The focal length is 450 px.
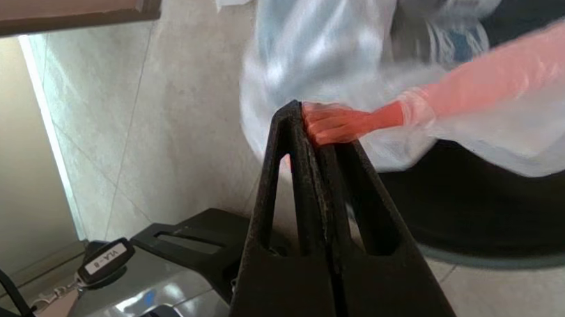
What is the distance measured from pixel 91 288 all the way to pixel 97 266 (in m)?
0.022

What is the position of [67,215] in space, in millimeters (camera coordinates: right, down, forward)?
(-600, 159, 1241)

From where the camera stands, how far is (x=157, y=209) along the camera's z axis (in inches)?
37.47

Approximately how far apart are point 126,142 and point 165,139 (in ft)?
0.430

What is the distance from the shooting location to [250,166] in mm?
755

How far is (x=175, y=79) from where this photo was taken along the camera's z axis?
794 millimetres

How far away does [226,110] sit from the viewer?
29.40 inches

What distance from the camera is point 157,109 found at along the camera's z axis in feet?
2.796

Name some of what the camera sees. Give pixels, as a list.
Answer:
- full trash bag (523, 65)

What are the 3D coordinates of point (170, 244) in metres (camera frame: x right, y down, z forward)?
(-0.141, 0.107, 0.565)

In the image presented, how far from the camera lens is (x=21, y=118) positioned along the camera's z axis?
111.0 cm

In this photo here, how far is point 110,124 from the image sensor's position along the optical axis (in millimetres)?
959

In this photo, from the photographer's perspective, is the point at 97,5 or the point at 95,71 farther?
the point at 95,71

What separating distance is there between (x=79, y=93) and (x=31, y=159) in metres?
0.316

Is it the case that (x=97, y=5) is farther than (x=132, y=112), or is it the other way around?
(x=132, y=112)

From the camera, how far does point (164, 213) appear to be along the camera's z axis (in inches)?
36.92

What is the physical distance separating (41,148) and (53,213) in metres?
0.188
